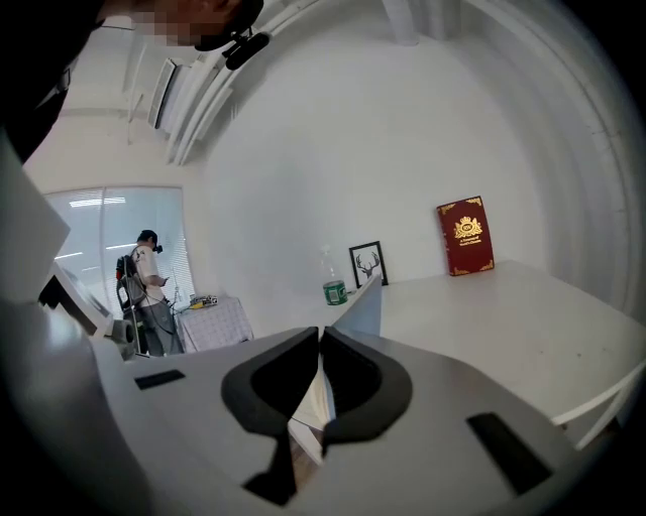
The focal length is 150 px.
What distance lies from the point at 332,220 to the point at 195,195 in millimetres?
2157

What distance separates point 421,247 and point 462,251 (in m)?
0.159

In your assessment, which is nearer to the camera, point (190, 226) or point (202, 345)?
point (202, 345)

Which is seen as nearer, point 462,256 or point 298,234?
point 462,256

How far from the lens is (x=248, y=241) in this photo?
3.831 ft

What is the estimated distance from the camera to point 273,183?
3.052 feet

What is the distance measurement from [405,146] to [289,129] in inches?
28.36

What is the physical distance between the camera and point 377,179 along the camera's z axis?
1.967ft

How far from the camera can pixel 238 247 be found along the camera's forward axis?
1274mm

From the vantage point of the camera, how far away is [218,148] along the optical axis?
1358 mm

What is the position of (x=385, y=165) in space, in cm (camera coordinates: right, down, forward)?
(26.2, -38.5, 56.9)

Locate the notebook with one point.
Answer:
(366,303)

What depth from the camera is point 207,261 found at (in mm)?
1731

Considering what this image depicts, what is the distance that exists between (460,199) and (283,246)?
3.103 ft

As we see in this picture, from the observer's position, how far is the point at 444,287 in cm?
40.8

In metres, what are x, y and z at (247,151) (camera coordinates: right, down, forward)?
(-0.631, -0.870, 1.047)

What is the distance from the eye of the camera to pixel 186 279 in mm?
1533
